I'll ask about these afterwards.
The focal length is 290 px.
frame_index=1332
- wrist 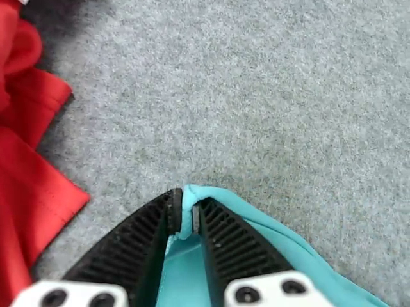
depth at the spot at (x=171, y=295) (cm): 14
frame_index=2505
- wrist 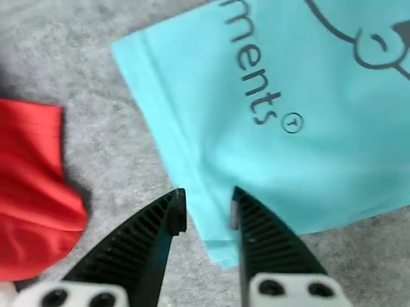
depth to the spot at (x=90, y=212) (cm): 19
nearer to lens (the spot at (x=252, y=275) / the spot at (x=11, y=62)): spot at (x=252, y=275)
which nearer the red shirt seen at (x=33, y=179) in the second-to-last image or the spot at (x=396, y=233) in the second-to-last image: red shirt seen at (x=33, y=179) in the second-to-last image
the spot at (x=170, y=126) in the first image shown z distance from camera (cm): 19
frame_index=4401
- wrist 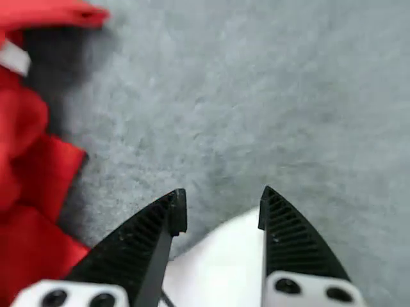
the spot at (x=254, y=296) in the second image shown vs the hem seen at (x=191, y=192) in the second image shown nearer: spot at (x=254, y=296) in the second image shown
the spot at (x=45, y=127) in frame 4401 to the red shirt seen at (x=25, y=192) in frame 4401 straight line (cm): 4
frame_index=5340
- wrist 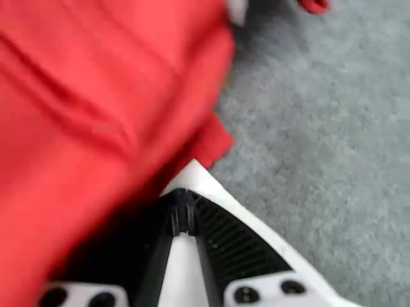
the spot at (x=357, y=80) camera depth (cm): 16
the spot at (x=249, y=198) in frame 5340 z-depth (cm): 14
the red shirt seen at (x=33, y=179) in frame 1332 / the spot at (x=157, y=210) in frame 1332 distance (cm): 9
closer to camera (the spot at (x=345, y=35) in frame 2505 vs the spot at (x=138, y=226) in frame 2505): spot at (x=138, y=226) in frame 2505
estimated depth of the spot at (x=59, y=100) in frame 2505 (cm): 17
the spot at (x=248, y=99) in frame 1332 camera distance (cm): 21
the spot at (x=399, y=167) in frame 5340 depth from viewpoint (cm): 16
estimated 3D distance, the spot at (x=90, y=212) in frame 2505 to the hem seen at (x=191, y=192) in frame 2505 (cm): 7
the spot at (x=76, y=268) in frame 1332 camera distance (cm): 8
